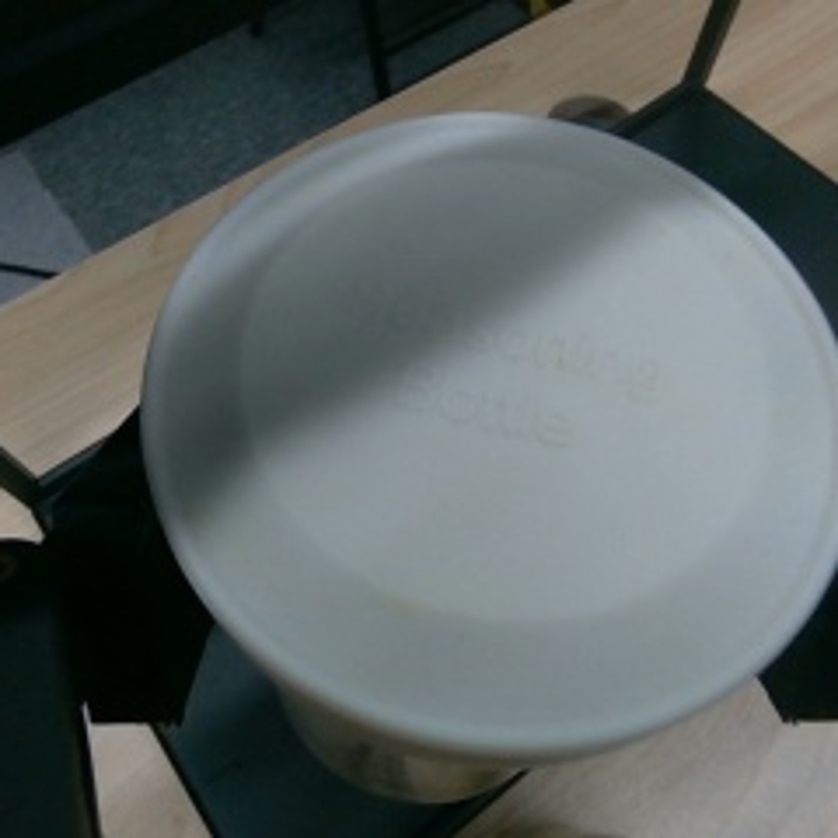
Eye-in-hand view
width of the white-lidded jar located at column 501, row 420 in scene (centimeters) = 7
